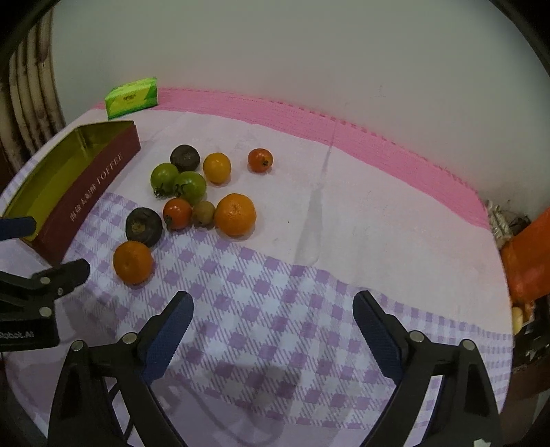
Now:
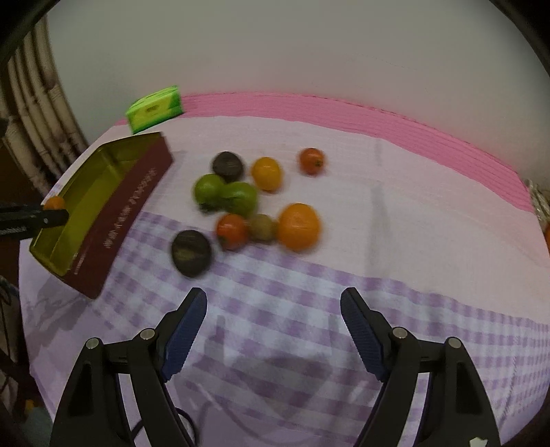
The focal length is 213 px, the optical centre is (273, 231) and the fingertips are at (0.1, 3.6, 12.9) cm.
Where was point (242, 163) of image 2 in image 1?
[199, 157]
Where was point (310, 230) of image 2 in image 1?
[244, 217]
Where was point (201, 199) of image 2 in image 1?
[157, 184]
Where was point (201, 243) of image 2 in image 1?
[151, 220]
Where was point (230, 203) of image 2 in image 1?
[181, 189]
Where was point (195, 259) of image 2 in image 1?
[145, 231]
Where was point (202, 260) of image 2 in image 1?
[150, 235]
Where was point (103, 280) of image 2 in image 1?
[65, 250]
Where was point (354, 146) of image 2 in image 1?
[305, 151]
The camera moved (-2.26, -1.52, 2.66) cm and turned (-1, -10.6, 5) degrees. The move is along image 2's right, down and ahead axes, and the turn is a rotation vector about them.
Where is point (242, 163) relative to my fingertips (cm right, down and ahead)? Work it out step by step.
Match in image 1: (199, 157)
Lens distortion: small
Without the rotation = (199, 157) rotated by (1, 10.6, -5) degrees = (235, 161)
Parallax in x = 235 - 242 = -7 px, too small to triangulate
Depth by eye ~ 24.7 cm
Right of the camera ~ -3.8 cm
Down from the camera ~ -8.2 cm
Offset = (right, down, depth) - fingertips = (-3.8, -8.2, 24.7) - (0.1, 3.6, 12.9) = (-3.9, -11.8, 11.8) cm
If I closed now, would that point be between the fingertips? no
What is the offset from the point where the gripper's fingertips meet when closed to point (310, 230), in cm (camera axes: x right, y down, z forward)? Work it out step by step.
Match in image 1: (244, 217)
Lens distortion: small
Without the rotation = (244, 217) rotated by (1, 10.6, -5) degrees = (282, 214)
Parallax in x = 282 - 310 = -28 px
Pixels from centre = 282 - 273 = 9 px
Depth = (focal length * move right - pixels from centre * move ahead) / parallax = (213 * (-2.26) - 9 * 2.66) / (-28) = (-481.38 - 23.94) / (-28) = -505.32 / (-28) = 18.0 cm
Right of the camera = (x - centre x) * depth / focal length = (310 - 273) * 18.0 / 213 = 3.1 cm
Down from the camera = (y - centre y) * depth / focal length = (230 - 231) * 18.0 / 213 = -0.1 cm
Offset = (right, down, depth) - fingertips = (3.1, -0.1, 18.0) - (0.1, 3.6, 12.9) = (3.0, -3.7, 5.1) cm
If I closed now, would that point be between the fingertips? no
